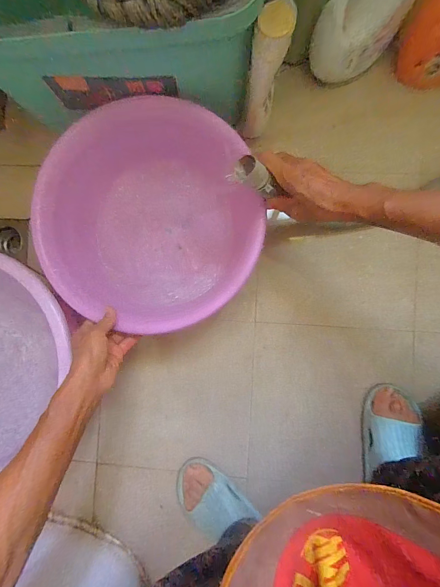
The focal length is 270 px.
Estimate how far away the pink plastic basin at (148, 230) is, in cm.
48.6
